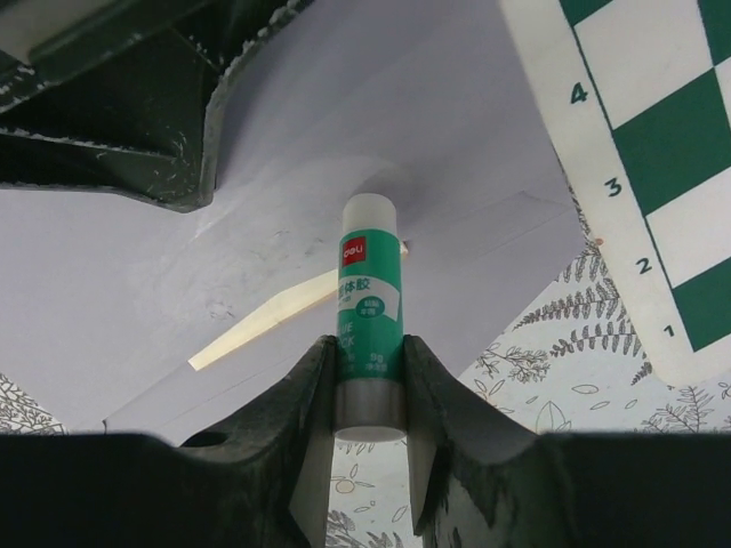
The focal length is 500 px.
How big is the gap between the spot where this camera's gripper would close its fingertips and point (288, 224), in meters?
0.053

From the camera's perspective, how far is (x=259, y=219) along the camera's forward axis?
6.80 inches

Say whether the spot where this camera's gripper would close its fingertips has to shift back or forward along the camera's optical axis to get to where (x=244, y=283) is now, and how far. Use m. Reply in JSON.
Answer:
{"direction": "forward", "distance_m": 0.034}

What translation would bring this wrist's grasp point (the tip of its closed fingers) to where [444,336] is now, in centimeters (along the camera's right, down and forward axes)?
(3.1, 0.5, 5.1)

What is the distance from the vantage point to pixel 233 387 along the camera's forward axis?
0.672ft

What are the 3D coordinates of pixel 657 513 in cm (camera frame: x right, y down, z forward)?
(1.8, 1.5, 2.9)

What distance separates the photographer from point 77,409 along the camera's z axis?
0.673ft

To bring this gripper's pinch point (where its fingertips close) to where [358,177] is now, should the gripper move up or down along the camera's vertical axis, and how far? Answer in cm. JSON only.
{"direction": "up", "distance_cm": 5.3}

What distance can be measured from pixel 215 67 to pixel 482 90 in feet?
0.313

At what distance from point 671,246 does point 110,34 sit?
0.639ft

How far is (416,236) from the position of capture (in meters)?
0.179

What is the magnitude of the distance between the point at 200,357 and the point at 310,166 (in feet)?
0.294

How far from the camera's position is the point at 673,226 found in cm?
18.2

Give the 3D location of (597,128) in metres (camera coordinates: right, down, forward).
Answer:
(0.078, -0.049, 0.164)

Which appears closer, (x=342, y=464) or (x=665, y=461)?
(x=665, y=461)

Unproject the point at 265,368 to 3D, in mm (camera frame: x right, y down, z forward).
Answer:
(-41, 38, 201)

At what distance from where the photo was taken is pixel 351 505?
243 mm

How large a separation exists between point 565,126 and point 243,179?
109 millimetres

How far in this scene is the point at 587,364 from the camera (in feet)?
0.694

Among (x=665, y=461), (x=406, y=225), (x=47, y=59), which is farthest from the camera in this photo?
(x=406, y=225)

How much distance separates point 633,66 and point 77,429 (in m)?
0.254

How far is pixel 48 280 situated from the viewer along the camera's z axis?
178 mm

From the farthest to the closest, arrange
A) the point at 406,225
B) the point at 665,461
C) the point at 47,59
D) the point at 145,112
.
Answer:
1. the point at 406,225
2. the point at 145,112
3. the point at 47,59
4. the point at 665,461

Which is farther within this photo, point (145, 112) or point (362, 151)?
point (362, 151)

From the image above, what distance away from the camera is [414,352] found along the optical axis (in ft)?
0.395

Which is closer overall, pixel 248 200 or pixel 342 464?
pixel 248 200

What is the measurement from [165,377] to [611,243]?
183 mm
